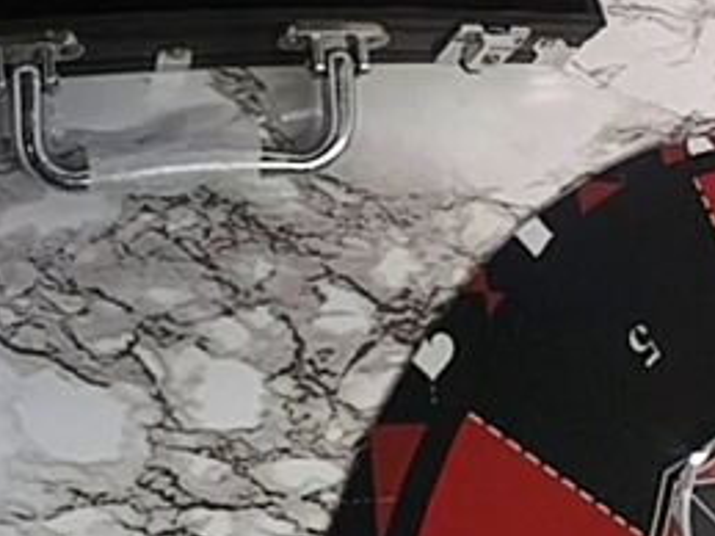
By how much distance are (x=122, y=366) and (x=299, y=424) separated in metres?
0.054

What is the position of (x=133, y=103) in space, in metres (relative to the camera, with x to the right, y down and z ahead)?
(-0.069, -0.051, 0.282)

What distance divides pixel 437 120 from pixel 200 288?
10.4 centimetres

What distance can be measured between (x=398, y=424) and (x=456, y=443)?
2.0cm

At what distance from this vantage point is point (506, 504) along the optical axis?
0.912 feet

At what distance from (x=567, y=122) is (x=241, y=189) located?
127 mm

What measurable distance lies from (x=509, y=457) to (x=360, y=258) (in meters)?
0.077

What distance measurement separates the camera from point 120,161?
259 mm

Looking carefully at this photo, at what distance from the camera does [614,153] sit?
0.339 meters

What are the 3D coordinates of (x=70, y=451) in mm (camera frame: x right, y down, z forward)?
(-79, 50, 244)

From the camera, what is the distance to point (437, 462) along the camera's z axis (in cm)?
27.5

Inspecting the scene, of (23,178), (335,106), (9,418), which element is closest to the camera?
(9,418)

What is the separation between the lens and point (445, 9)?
0.953 feet

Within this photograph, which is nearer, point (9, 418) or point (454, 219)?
point (9, 418)

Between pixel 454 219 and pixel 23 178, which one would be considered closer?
pixel 23 178

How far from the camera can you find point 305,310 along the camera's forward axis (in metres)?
0.280

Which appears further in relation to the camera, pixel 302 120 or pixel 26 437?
pixel 302 120

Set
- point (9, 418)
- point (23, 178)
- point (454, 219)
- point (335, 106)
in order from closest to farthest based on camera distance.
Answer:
point (9, 418), point (23, 178), point (335, 106), point (454, 219)

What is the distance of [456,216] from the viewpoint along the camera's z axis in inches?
12.08

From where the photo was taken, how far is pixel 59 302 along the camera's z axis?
0.839ft

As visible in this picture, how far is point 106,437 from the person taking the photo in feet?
0.815

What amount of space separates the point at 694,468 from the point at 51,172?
0.751 ft

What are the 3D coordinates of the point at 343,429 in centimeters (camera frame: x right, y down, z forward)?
(-0.4, 4.7, 27.2)
